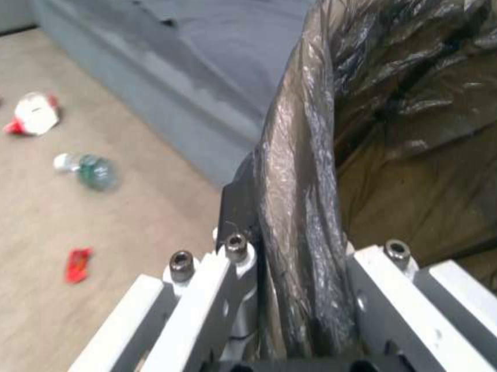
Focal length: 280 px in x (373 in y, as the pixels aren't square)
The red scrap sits 57.1 centimetres from the camera.
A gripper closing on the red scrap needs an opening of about 4.3 centimetres.
